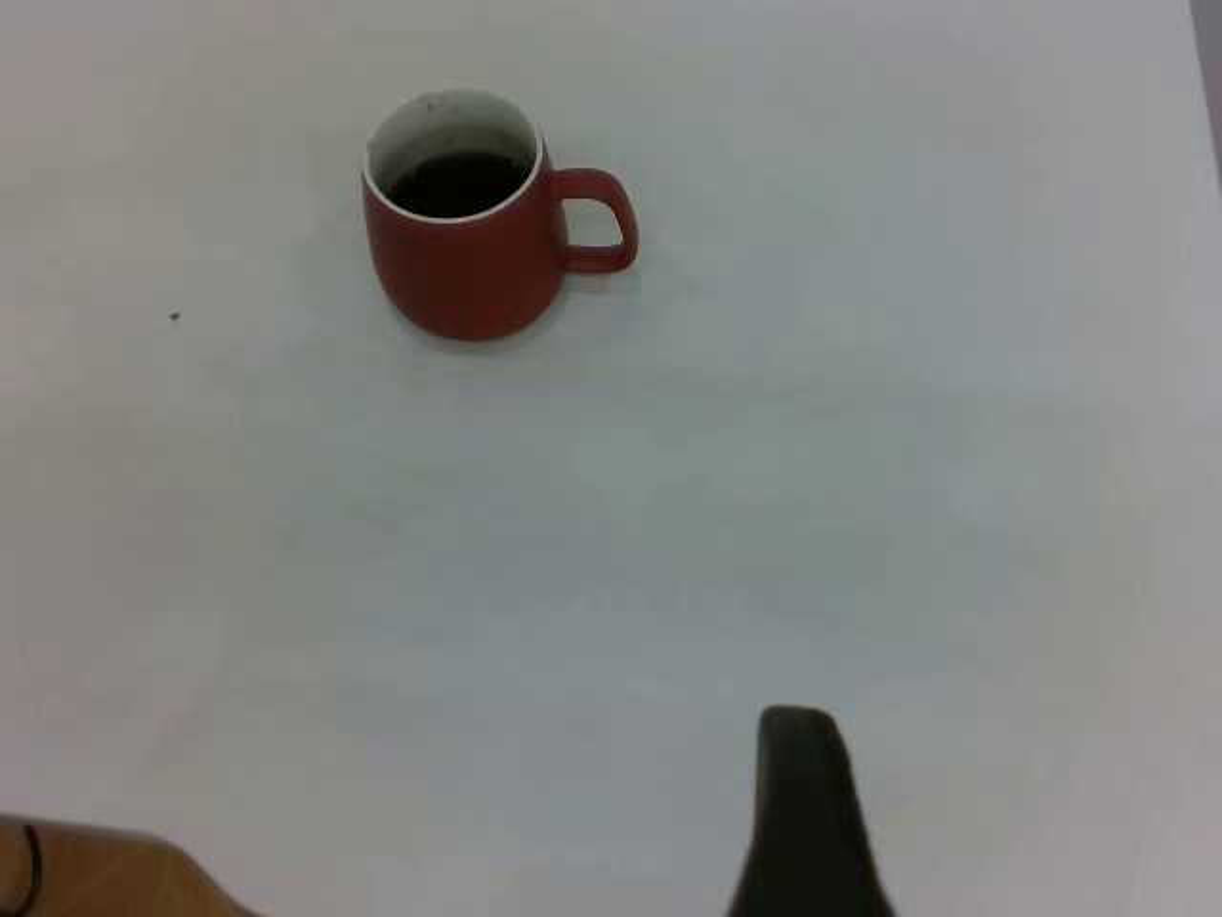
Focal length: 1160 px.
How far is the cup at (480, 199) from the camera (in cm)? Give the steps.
True size ≈ 11.4 cm
Endpoints: (420, 96), (545, 311)
Size in the image = √((545 − 420)² + (311 − 96)²) = 249 px
Distance = focal length × true size ÷ size in the image = 1160 × 11.4 ÷ 249 = 53.1 cm
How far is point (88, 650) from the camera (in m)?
0.499
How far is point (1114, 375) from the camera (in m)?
0.564
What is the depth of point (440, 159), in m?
0.556
